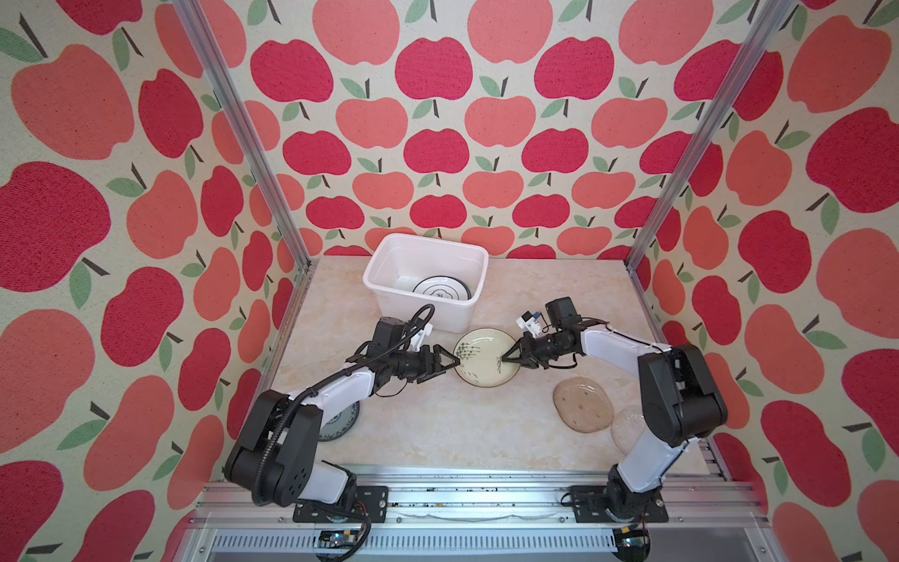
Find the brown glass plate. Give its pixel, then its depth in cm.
(582, 403), 90.8 cm
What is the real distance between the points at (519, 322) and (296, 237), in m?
0.814
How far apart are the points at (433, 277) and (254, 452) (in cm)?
74.0
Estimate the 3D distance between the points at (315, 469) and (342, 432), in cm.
32.0
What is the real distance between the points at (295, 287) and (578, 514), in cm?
108.5
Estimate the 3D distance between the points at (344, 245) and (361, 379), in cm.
71.3
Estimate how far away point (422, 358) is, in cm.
78.1
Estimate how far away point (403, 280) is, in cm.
117.5
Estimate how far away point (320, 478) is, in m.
0.563
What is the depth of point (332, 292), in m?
1.155
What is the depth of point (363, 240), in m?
1.205
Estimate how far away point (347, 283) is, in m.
1.173
